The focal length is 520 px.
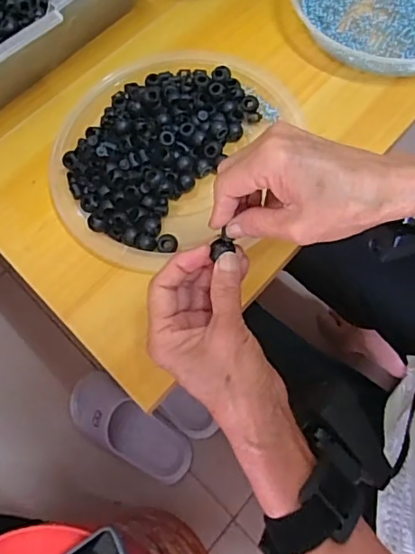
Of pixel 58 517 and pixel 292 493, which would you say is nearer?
pixel 292 493

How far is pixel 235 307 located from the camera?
327 millimetres

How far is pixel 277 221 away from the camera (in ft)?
1.004

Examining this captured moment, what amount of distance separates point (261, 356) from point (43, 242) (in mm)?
244

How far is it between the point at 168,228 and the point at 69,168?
0.110m

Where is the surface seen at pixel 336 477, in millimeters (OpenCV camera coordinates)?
(76, 114, 319)

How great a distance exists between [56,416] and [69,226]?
22.00 inches

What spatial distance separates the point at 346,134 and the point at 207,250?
0.228m

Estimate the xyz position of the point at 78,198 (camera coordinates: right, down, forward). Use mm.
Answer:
(-117, -74, 471)

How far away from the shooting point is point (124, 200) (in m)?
0.456

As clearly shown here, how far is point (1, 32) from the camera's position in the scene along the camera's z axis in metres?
0.451

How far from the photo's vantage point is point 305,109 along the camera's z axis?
1.581 feet

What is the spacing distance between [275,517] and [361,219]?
17.1cm

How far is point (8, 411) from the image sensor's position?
37.81 inches

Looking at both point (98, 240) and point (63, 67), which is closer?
point (98, 240)

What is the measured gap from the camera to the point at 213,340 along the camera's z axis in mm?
320

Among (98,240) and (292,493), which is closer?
(292,493)

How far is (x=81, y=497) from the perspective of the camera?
86.1cm

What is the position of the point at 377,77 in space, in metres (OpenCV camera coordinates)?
(0.173, -0.204, 0.489)

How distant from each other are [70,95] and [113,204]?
0.497 ft

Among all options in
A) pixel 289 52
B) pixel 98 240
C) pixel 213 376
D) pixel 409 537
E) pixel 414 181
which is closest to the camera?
pixel 414 181

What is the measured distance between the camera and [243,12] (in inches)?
21.05

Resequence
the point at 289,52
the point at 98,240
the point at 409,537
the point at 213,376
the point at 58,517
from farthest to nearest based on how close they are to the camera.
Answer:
the point at 58,517 → the point at 289,52 → the point at 98,240 → the point at 409,537 → the point at 213,376
